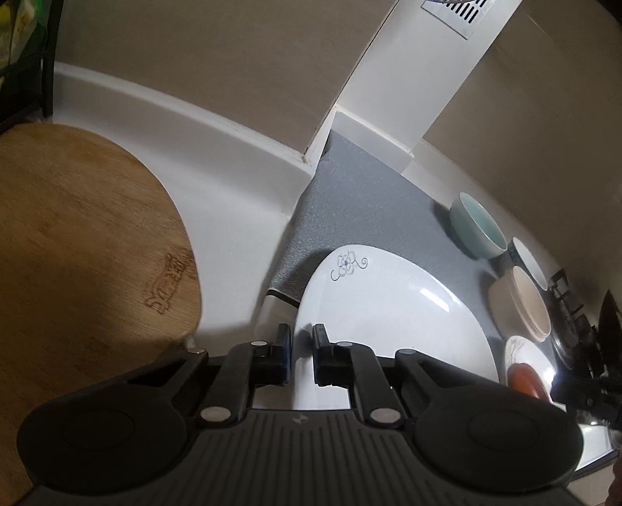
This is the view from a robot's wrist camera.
### From the camera, how far is point (481, 144)? Roughly is fine.
0.51 metres

### From the camera, how far is point (215, 127)? Roughly is fine.
0.21 metres

### From the camera, how far is point (502, 91)? Roughly is fine.
0.41 metres

### From the camera, how far is point (161, 262)? Roughly is fine.
0.16 metres

### From the camera, how far is point (328, 144)? Roughly is fine.
0.36 metres

### From the camera, how far is point (197, 371)? Roughly is fine.
0.08 metres

